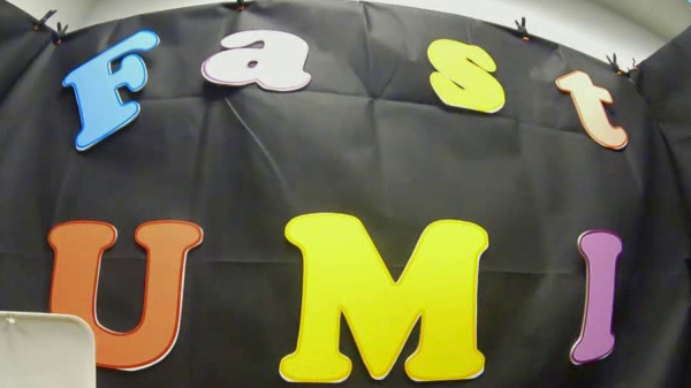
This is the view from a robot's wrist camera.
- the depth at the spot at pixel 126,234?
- 55 cm
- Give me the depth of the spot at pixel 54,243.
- 52 cm
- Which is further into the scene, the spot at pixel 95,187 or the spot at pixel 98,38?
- the spot at pixel 98,38
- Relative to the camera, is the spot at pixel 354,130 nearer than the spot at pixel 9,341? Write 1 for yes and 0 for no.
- 0
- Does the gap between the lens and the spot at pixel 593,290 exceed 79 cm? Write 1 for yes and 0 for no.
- 0
